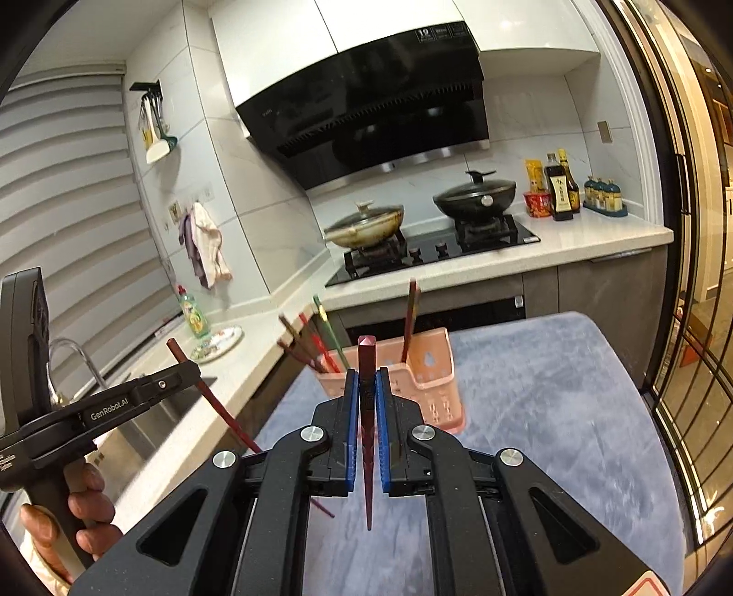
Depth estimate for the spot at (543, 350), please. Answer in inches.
17.6 inches
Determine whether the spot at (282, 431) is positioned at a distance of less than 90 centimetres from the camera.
yes
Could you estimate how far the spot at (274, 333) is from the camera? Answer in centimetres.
78.1 centimetres
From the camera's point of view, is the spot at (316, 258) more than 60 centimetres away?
yes
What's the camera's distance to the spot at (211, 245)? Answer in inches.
34.7 inches
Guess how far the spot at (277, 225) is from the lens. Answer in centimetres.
105.9 centimetres
